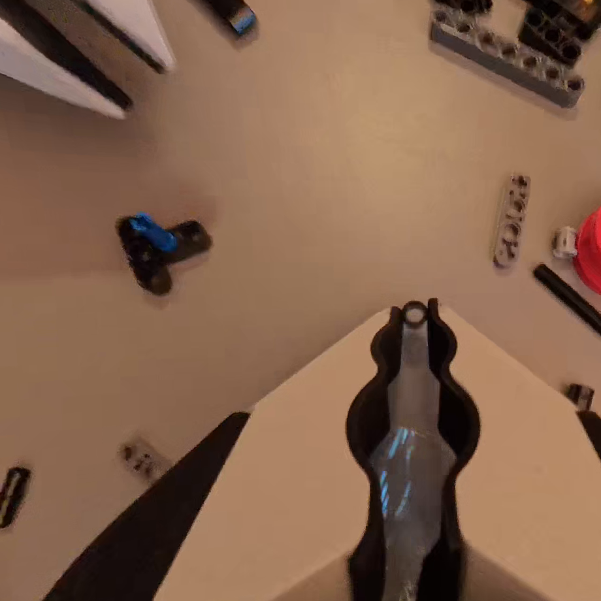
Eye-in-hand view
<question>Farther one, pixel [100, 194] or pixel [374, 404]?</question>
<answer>Pixel [100, 194].</answer>
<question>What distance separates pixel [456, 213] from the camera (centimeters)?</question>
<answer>Roughly 16.9 cm.</answer>
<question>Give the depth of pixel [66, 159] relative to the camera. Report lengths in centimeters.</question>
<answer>Roughly 19.2 cm.</answer>
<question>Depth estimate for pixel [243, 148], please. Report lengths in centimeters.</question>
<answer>Roughly 18.4 cm.</answer>
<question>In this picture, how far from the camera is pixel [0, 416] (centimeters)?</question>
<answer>Roughly 17.4 cm.</answer>
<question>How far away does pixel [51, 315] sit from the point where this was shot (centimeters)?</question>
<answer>Roughly 18.0 cm.</answer>
